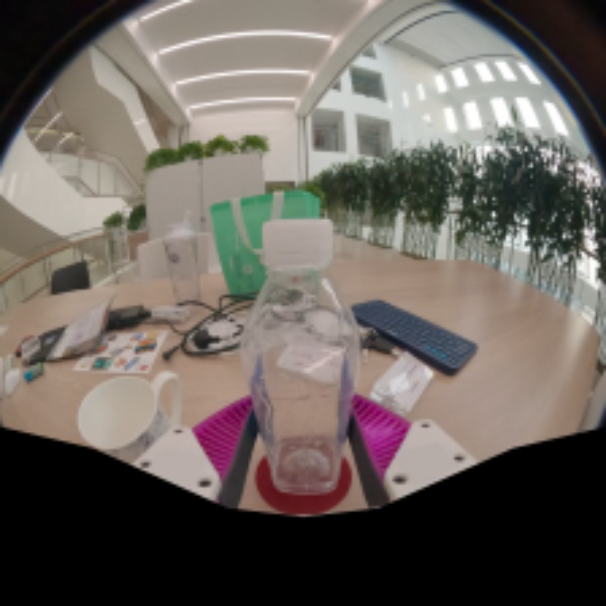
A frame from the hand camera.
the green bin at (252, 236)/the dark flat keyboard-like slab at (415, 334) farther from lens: the green bin
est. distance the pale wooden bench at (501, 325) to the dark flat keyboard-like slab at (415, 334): 27 cm
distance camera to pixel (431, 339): 36 cm
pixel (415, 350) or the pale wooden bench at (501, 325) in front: pixel (415, 350)
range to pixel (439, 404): 24 cm
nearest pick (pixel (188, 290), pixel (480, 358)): pixel (480, 358)
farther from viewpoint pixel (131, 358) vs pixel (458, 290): pixel (458, 290)
